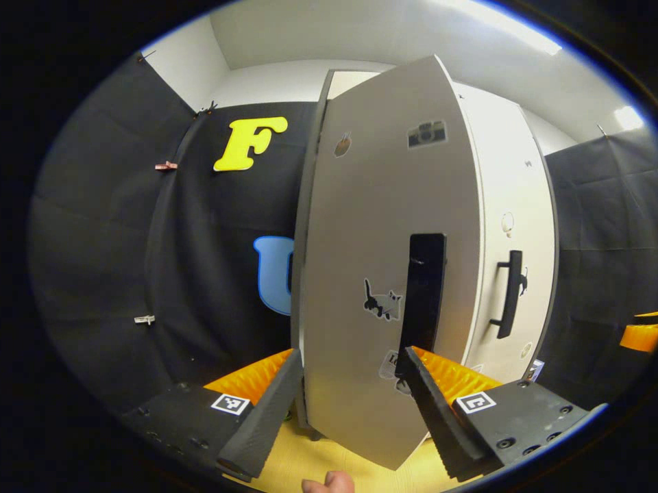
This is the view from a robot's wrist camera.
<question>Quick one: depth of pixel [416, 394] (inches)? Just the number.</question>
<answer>3.6</answer>
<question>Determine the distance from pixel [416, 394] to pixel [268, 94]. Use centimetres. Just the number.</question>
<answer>134.2</answer>
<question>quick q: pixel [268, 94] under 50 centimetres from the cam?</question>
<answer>no</answer>
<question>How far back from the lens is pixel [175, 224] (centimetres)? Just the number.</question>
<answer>72.8</answer>
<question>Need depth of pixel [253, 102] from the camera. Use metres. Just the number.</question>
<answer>0.856</answer>
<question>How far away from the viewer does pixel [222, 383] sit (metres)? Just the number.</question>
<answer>0.082</answer>
